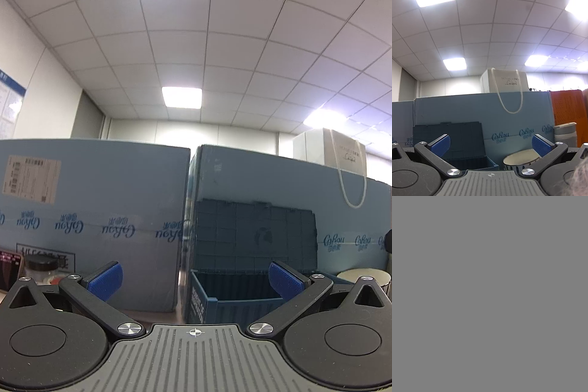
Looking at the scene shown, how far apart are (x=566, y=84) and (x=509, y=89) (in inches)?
194.87

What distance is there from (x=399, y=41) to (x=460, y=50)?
146.0 cm

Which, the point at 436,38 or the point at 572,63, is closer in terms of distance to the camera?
the point at 436,38

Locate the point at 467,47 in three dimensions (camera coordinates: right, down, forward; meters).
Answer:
(-0.510, -1.162, 2.699)

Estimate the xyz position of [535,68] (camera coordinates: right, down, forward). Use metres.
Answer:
(1.590, -1.030, 4.152)

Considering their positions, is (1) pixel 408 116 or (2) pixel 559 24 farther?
(2) pixel 559 24

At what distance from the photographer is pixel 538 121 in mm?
395

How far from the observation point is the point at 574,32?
84.01 inches

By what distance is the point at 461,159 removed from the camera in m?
0.298

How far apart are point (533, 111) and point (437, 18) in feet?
7.077

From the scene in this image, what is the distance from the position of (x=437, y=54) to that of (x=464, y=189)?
3226mm

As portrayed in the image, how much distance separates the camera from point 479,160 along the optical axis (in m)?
0.305

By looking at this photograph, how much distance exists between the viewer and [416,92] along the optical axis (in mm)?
3848

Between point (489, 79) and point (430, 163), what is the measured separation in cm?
37.2

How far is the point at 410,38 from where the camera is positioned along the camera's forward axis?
1966 millimetres

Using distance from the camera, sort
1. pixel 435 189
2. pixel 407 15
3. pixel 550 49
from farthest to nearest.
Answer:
1. pixel 550 49
2. pixel 407 15
3. pixel 435 189

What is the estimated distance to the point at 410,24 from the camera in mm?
1631

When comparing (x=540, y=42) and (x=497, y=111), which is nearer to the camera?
(x=497, y=111)

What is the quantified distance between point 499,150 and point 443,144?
27.5 cm

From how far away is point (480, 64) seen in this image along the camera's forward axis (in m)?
3.569

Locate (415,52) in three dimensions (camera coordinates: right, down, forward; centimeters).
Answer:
(-173.5, -109.5, 246.2)

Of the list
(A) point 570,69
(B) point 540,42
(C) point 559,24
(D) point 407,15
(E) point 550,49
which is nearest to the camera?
(D) point 407,15

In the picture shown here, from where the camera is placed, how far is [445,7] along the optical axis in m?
1.508
